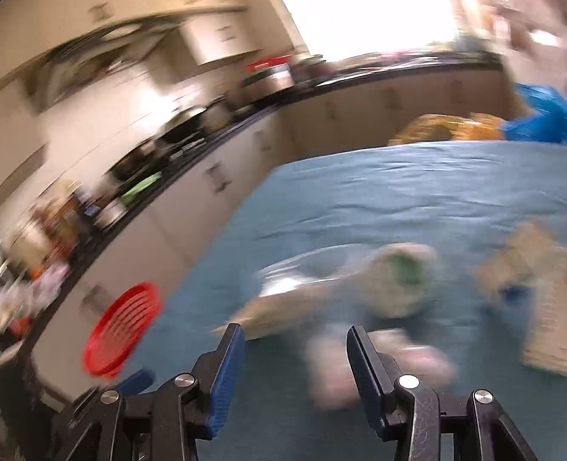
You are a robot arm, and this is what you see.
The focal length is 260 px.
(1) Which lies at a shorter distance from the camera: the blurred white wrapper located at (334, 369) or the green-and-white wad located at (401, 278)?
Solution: blurred white wrapper
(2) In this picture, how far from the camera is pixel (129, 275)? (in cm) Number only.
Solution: 85.3
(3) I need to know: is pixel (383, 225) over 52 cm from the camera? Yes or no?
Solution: No
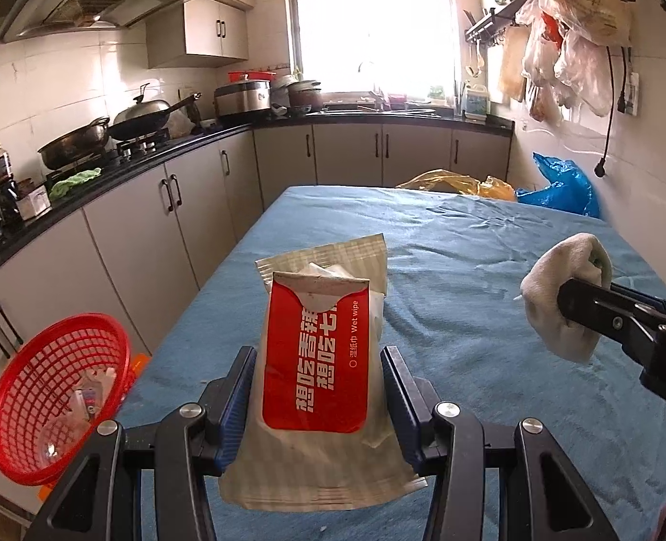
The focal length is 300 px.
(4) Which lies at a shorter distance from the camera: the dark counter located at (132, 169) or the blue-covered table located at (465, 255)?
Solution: blue-covered table
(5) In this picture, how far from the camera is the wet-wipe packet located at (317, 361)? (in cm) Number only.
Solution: 10.4
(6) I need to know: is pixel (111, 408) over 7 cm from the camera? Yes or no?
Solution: Yes
